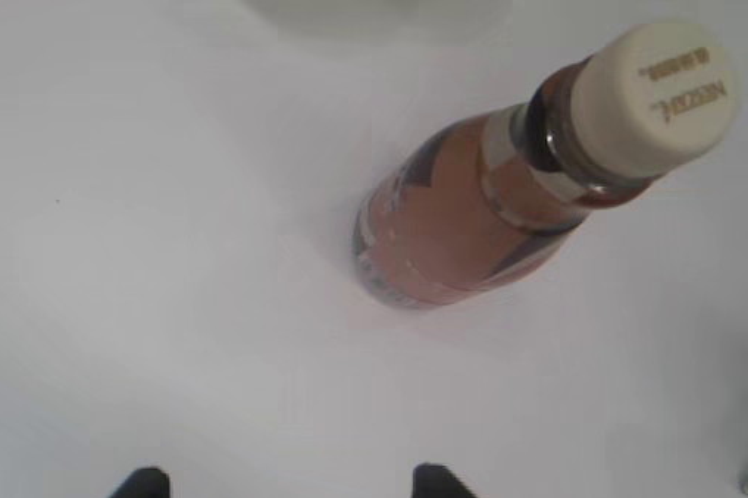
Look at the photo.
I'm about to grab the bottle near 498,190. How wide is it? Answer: 3.7 cm
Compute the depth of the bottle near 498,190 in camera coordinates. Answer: 19.7 cm
